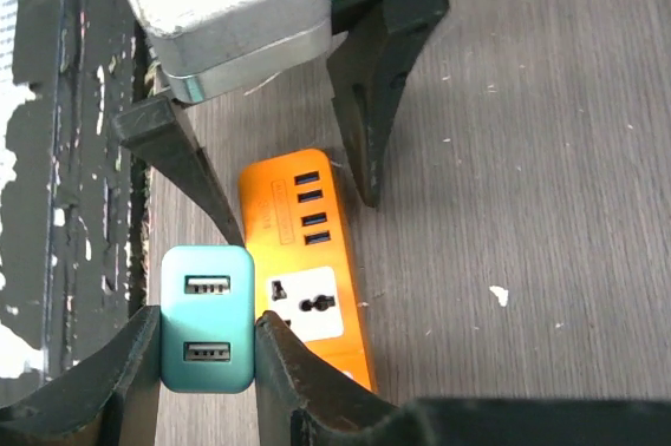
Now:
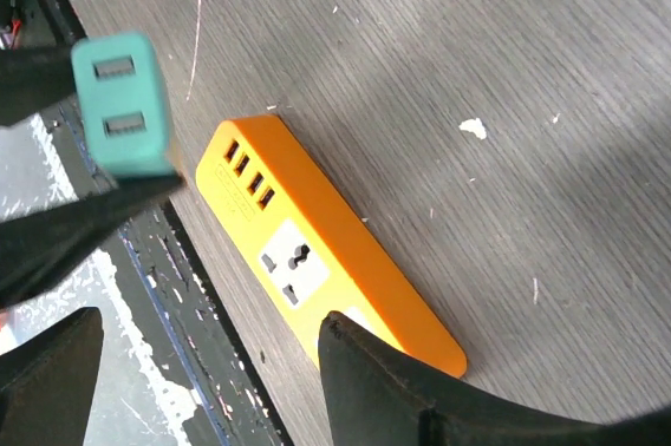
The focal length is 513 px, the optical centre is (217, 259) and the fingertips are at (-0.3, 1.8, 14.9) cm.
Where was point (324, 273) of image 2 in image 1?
[336, 330]
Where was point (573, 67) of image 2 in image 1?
[588, 301]
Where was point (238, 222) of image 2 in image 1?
[267, 237]
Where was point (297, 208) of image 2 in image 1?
[345, 265]
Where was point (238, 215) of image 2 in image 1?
[271, 229]
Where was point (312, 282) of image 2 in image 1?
[317, 332]
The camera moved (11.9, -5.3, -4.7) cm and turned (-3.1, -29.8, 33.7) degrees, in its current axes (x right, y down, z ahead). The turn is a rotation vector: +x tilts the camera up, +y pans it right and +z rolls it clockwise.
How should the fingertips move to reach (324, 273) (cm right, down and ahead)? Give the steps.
Match in image 1: (336, 330)
Lens distortion: small
Corrected for the turn = (336, 330) rotated by (3.1, 29.8, -33.7) degrees = (694, 123)
Disparity in x = 694 − 324 = 370 px
Pixels from centre = 694 − 217 = 477 px
Depth = (focal length × move right − pixels from centre × move ahead) ÷ disparity = (513 × 11.9 − 477 × (-4.7)) ÷ 370 = (6104.7 − (-2241.9)) ÷ 370 = 8346.6 ÷ 370 = 22.6 cm
Right of the camera = (x − centre x) × depth ÷ focal length = (324 − 217) × 22.6 ÷ 513 = 4.7 cm
Down from the camera = (y − centre y) × depth ÷ focal length = (273 − 259) × 22.6 ÷ 513 = 0.6 cm
Offset = (right, down, depth) − fingertips = (4.7, 0.6, 22.6) − (-0.3, 1.8, 14.9) = (5.0, -1.2, 7.7) cm
Between the fingers? no
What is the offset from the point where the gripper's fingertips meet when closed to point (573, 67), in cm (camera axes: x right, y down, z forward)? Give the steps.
Match in image 1: (588, 301)
Lens distortion: small
Corrected for the turn = (588, 301) rotated by (3.1, 29.8, -33.7) degrees = (1226, -240)
Disparity in x = 1226 − 573 = 653 px
Pixels from centre = 1226 − 217 = 1009 px
Depth = (focal length × move right − pixels from centre × move ahead) ÷ disparity = (513 × 11.9 − 1009 × (-4.7)) ÷ 653 = (6104.7 − (-4742.3)) ÷ 653 = 10847 ÷ 653 = 16.6 cm
Right of the camera ≈ 11.7 cm
Down from the camera ≈ -6.3 cm
Offset = (right, down, depth) − fingertips = (11.7, -6.3, 16.6) − (-0.3, 1.8, 14.9) = (12.0, -8.1, 1.7) cm
Between the fingers? no
